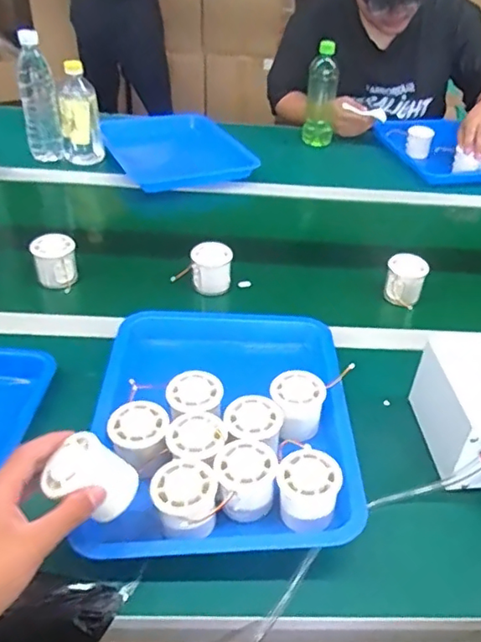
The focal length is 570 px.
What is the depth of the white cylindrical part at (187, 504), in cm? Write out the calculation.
Edge pixels: (183, 459), (183, 539)
Actual span ≈ 7.3 cm
Span in the image = 539 − 459 = 80 px
Depth = focal length × actual span ÷ span in the image = 570 × 7.3 ÷ 80 = 52.0 cm
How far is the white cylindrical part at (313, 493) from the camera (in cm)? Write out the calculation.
Edge pixels: (306, 445), (306, 531)
Actual span ≈ 8.0 cm
Span in the image = 531 − 445 = 86 px
Depth = focal length × actual span ÷ span in the image = 570 × 8.0 ÷ 86 = 53.0 cm
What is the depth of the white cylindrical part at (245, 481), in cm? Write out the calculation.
Edge pixels: (245, 440), (245, 523)
Actual span ≈ 7.9 cm
Span in the image = 523 − 440 = 83 px
Depth = focal length × actual span ÷ span in the image = 570 × 7.9 ÷ 83 = 54.3 cm
